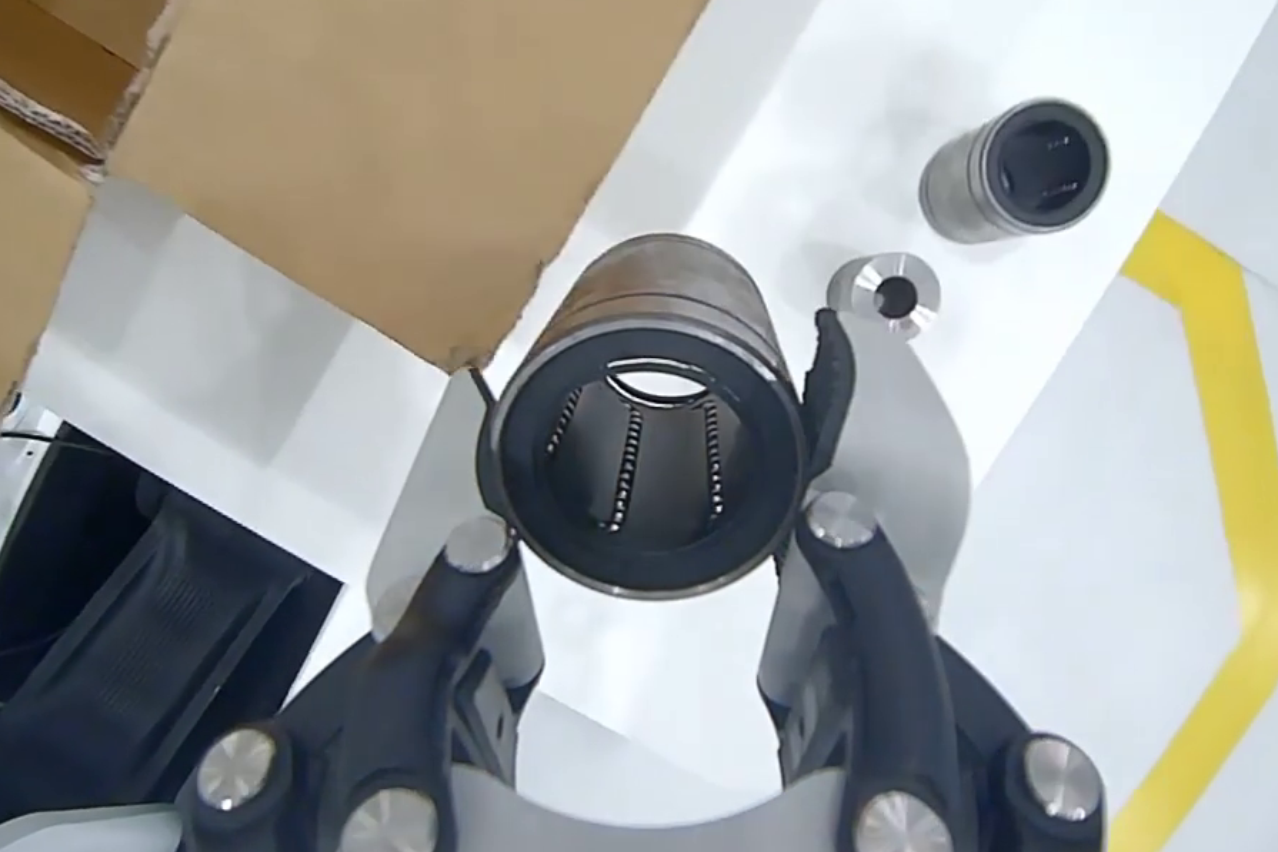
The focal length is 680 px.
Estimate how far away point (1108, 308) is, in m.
0.926
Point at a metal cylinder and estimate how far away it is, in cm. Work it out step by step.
Pixel: (1033, 167)
Edges: (1001, 116), (1025, 232)
Size in the image = sqrt((1025 - 1001)**2 + (232 - 116)**2) = 118 px
Physical size ~ 4.6 cm
Depth = focal length * physical size / size in the image = 680 * 4.6 / 118 = 26.5 cm
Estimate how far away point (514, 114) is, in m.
0.178
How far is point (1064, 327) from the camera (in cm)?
33.3
